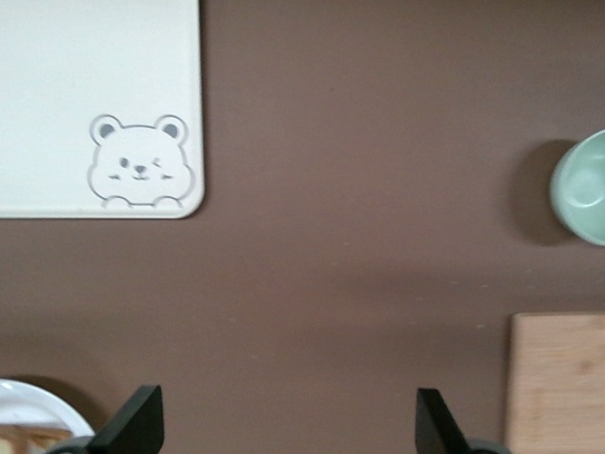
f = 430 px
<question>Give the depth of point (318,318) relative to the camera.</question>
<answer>approximately 49.8 centimeters</answer>
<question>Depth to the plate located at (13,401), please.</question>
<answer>approximately 50.6 centimeters</answer>
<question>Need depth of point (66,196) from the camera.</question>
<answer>approximately 49.2 centimeters</answer>
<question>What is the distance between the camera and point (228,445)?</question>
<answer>approximately 51.5 centimeters</answer>
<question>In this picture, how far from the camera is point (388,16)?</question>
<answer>approximately 46.8 centimeters</answer>
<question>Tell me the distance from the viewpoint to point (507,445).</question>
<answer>approximately 50.0 centimeters</answer>
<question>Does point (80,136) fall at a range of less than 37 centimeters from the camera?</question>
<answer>no</answer>
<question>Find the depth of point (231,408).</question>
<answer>approximately 51.1 centimeters</answer>
